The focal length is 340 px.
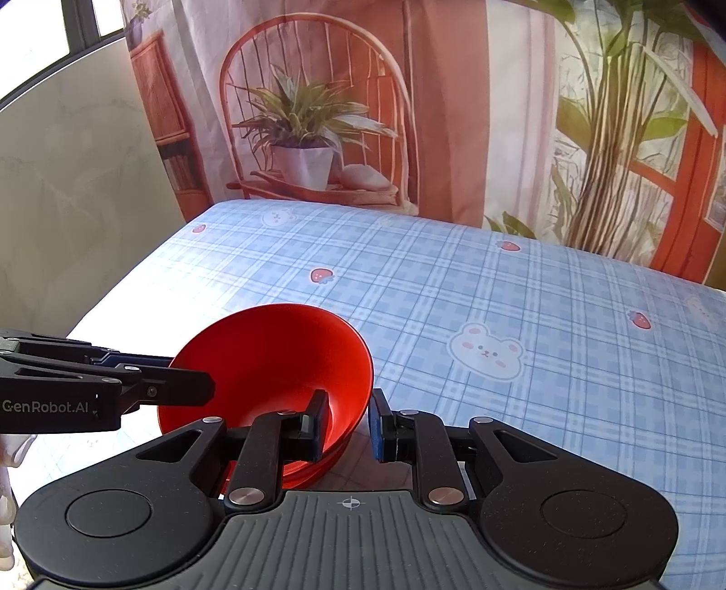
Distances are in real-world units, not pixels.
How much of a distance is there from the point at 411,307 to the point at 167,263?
14.05 inches

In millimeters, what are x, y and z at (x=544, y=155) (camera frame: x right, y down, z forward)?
(266, -219, 371)

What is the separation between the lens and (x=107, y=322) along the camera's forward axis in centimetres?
36.7

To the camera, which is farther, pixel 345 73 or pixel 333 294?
pixel 345 73

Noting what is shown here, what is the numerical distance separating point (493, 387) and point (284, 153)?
556 mm

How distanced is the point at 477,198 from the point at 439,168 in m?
0.075

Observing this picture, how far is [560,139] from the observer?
0.342 m

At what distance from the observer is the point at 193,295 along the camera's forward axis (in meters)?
0.376

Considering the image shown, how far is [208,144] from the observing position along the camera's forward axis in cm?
67.2

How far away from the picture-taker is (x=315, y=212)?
48.6 cm

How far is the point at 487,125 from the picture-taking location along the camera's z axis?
1.271ft

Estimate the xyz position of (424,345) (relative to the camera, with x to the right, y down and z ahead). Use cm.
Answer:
(6.3, 2.5, 28.2)

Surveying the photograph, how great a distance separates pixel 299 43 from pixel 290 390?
525mm

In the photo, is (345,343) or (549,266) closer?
(345,343)

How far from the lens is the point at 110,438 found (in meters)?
0.249

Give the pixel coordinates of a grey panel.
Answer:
(68, 182)

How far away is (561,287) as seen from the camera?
30.9 cm

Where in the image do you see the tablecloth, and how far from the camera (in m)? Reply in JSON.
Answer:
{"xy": [522, 282], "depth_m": 0.321}
